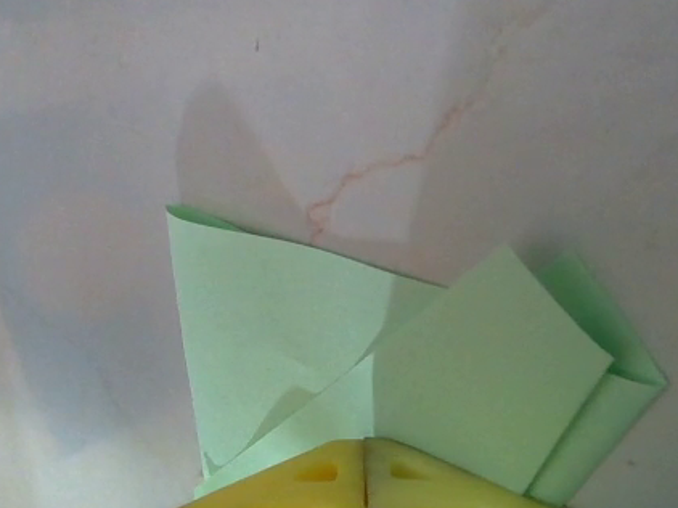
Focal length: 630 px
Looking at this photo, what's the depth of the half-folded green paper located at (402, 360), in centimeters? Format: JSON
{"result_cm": 8.2}
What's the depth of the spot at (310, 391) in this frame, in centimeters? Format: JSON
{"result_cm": 10.0}
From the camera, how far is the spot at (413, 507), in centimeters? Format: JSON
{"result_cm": 7.1}
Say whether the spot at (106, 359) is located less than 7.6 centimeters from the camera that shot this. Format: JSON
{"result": false}
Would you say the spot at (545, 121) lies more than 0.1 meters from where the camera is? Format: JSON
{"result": false}
